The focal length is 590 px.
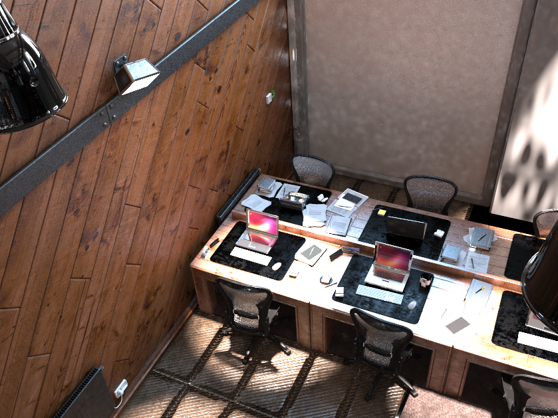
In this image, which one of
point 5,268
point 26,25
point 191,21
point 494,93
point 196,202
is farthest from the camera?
point 494,93

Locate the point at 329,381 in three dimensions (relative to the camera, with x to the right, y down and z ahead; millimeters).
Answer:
(505, 1723, 5864)

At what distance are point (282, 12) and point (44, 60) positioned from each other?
5051 mm

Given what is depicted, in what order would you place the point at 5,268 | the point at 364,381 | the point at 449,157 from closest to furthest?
the point at 5,268, the point at 364,381, the point at 449,157

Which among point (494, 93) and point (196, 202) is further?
point (494, 93)

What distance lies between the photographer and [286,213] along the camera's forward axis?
6733 mm

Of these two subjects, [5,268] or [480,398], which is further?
[480,398]

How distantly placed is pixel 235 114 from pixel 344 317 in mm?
2578

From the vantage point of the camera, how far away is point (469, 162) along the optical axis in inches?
297

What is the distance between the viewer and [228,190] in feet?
22.6

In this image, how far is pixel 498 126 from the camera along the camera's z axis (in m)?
7.02

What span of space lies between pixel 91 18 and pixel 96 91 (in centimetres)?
53

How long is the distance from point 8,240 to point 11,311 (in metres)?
0.55

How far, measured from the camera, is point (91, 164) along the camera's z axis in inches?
180

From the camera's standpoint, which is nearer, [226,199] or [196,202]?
[196,202]

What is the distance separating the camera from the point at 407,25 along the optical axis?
681 cm

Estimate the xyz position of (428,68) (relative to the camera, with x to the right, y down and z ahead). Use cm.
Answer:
(176, -165, 701)

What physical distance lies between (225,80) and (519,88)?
3.13 metres

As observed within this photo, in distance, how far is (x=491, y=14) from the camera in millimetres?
6347

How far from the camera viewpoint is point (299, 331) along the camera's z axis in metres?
6.07

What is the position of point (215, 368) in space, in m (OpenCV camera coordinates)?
(-0.65, 1.65, 6.05)

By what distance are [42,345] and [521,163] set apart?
5.43m

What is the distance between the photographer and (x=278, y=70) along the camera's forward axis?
24.3ft
